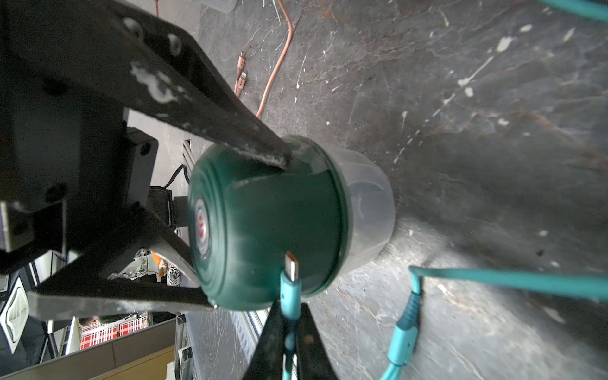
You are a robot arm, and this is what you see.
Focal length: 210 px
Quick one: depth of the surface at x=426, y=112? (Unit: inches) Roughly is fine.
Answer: roughly 5 inches
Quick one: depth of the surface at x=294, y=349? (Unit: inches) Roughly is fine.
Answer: roughly 3 inches
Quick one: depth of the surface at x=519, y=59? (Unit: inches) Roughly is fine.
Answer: roughly 4 inches
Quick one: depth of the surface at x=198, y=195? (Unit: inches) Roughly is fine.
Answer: roughly 4 inches
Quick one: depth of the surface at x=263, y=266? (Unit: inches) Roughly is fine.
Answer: roughly 3 inches
